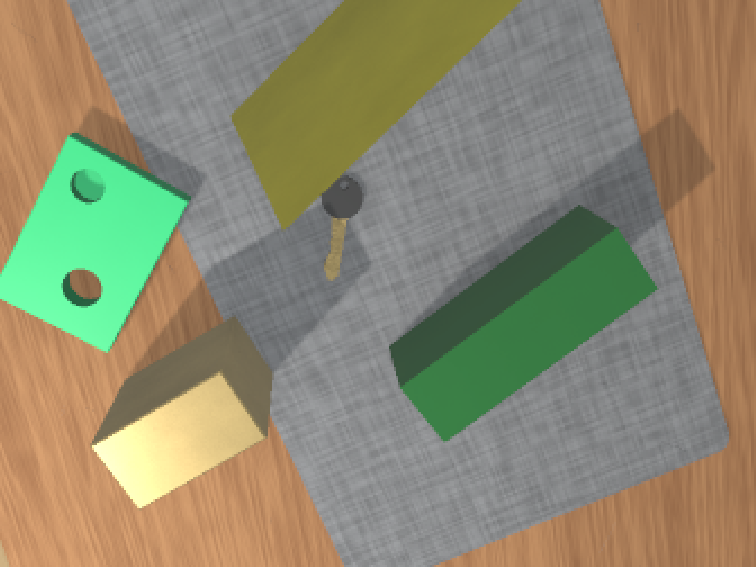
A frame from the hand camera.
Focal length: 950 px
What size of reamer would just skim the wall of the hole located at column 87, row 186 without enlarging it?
0.6 in
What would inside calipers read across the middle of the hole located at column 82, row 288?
0.7 in
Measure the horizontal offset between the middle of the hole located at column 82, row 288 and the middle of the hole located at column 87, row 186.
1.9 in
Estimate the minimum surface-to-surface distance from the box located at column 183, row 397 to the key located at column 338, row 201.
2.0 in
